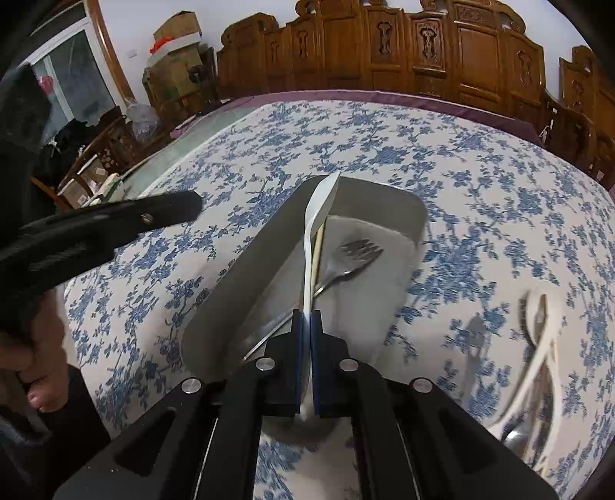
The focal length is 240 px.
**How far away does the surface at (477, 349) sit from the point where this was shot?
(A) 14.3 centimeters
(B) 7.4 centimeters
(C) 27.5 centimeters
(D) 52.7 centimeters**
(A)

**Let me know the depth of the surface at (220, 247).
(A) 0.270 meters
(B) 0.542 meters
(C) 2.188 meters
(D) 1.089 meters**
(A)

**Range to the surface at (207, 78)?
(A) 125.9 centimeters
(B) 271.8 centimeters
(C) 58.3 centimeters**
(A)

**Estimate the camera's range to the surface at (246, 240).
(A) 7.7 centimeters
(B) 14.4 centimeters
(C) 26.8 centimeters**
(C)

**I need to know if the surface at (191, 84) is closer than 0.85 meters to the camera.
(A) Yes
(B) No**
(B)

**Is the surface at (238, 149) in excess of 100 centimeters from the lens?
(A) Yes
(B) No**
(B)

